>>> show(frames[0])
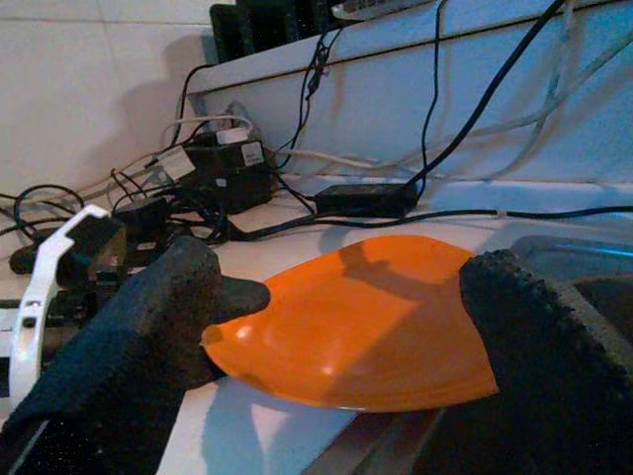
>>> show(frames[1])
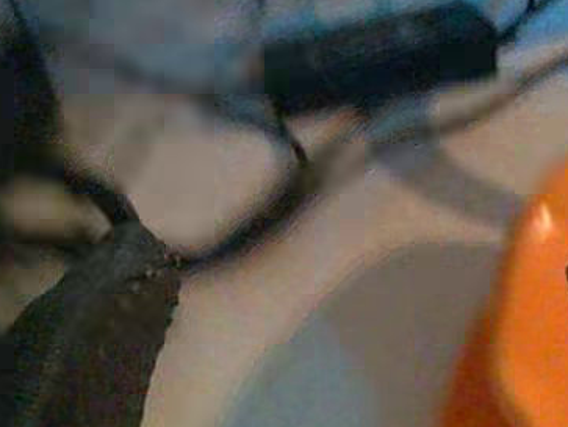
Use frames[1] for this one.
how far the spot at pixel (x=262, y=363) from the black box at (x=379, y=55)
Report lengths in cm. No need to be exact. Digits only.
19
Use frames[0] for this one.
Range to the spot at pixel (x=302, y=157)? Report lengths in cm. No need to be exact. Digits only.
64
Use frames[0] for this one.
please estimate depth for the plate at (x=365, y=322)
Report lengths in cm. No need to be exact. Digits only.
30
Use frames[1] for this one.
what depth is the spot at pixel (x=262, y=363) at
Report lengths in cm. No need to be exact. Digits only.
25
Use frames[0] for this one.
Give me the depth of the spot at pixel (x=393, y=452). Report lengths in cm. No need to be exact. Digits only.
20
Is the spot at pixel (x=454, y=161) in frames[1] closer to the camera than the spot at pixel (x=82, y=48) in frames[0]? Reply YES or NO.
YES
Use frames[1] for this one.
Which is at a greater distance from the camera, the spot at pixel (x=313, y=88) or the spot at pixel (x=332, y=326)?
spot at pixel (x=313, y=88)
